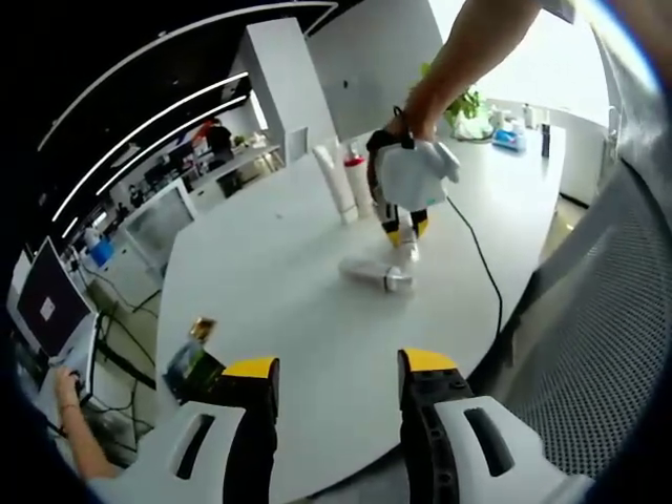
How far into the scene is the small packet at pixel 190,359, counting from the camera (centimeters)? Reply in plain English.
The small packet at pixel 190,359 sits 29.0 cm from the camera.
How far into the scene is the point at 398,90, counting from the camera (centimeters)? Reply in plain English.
The point at 398,90 sits 218.9 cm from the camera.
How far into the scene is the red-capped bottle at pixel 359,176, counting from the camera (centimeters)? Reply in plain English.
The red-capped bottle at pixel 359,176 sits 42.4 cm from the camera.
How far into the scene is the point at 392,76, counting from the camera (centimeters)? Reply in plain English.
The point at 392,76 sits 208.8 cm from the camera.
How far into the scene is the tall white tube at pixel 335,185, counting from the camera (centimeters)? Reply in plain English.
The tall white tube at pixel 335,185 sits 41.9 cm from the camera.
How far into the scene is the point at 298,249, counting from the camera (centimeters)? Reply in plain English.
The point at 298,249 sits 45.6 cm from the camera.
